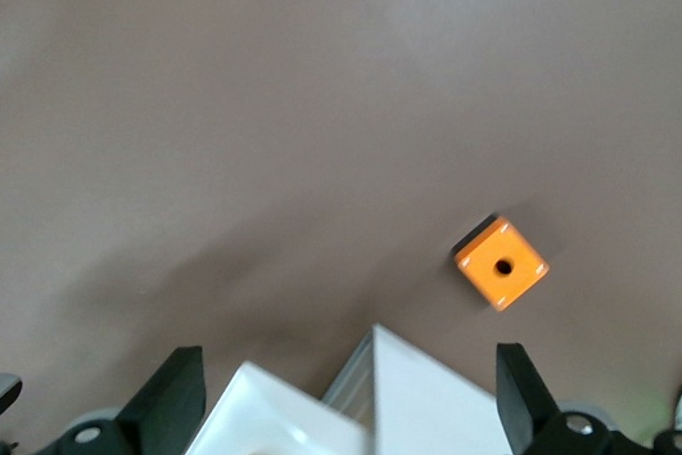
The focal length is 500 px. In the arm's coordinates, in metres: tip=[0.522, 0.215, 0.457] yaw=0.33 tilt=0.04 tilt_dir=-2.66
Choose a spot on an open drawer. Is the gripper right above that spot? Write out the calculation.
Open drawer: at (258, 423)
Going straight down, the gripper lands at: (384, 175)
Error right in the picture ≈ -0.105 m
Error up in the picture ≈ -0.185 m
Picture right, in the arm's axes = (cos(yaw), sin(yaw)) = (cos(0.33), sin(0.33)) = (0.946, 0.324)
Picture up, in the arm's axes = (-sin(yaw), cos(yaw)) = (-0.324, 0.946)
Move = error right * picture right + error up * picture up = -0.105 * (0.946, 0.324) + (-0.185) * (-0.324, 0.946) = (-0.039, -0.209) m
New position = tip + move = (0.522, 0.215) + (-0.039, -0.209) = (0.483, 0.006) m
Distance to move = sqrt((-0.039)^2 + (-0.209)^2) = 0.213 m
Lined up (within 0.02 m)? 0.213 >= 0.02, so no
